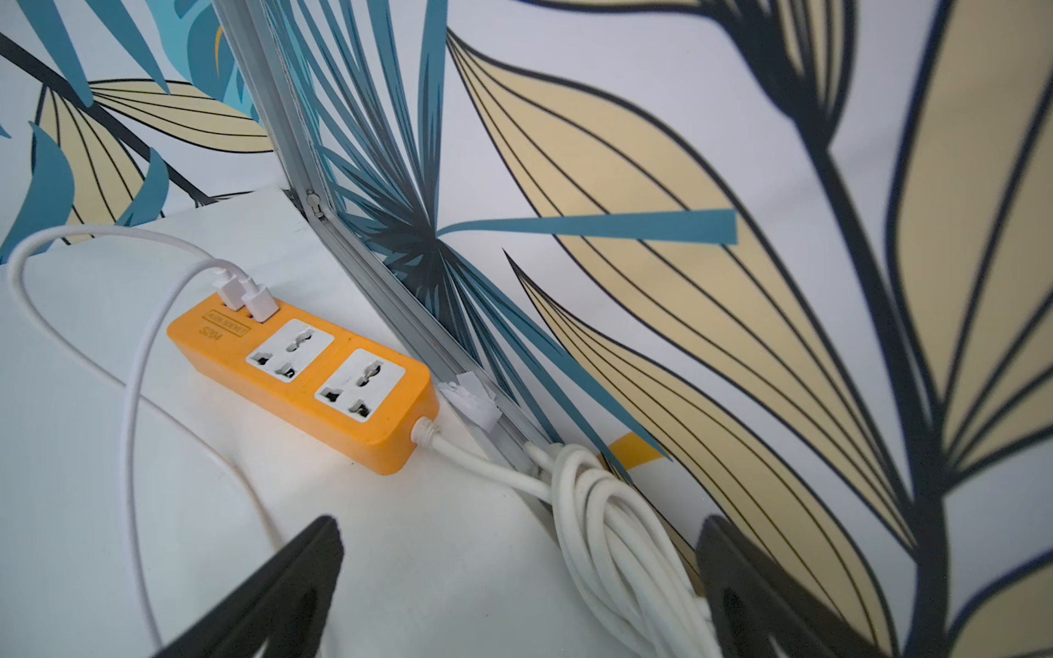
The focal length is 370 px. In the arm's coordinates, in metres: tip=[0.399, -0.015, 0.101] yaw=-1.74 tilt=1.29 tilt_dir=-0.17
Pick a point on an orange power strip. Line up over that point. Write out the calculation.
Orange power strip: pixel (302, 370)
Spot straight below the gripper: (517, 617)
Error right in the image ~ -0.114 m
Error up in the image ~ 0.089 m
Image right, in the arm's axes = (cos(yaw), sin(yaw)) = (cos(-1.74), sin(-1.74)) = (-0.168, -0.986)
Image up, in the arm's axes = (-sin(yaw), cos(yaw)) = (0.986, -0.168)
Move = error right * image right + error up * image up = -0.114 * (-0.168, -0.986) + 0.089 * (0.986, -0.168) = (0.107, 0.097) m
Goal = tip + move = (0.399, -0.015) + (0.107, 0.097) = (0.506, 0.082) m
Distance to move = sqrt(0.107**2 + 0.097**2) = 0.144 m
Already lined up (within 0.02 m)? 0.144 >= 0.02, so no
